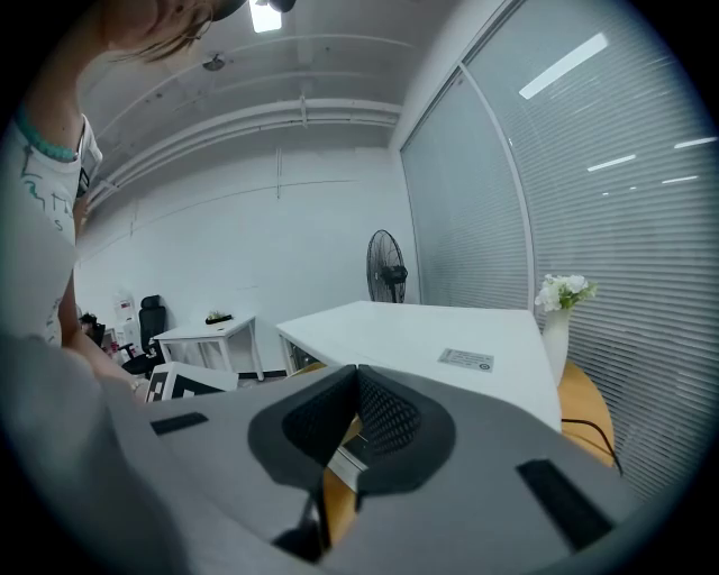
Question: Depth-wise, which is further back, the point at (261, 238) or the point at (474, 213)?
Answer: the point at (261, 238)

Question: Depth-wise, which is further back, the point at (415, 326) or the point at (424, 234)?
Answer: the point at (424, 234)

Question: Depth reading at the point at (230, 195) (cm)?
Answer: 152 cm

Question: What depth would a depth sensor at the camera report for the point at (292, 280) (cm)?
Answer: 169 cm

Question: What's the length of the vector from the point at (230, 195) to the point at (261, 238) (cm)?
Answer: 67 cm

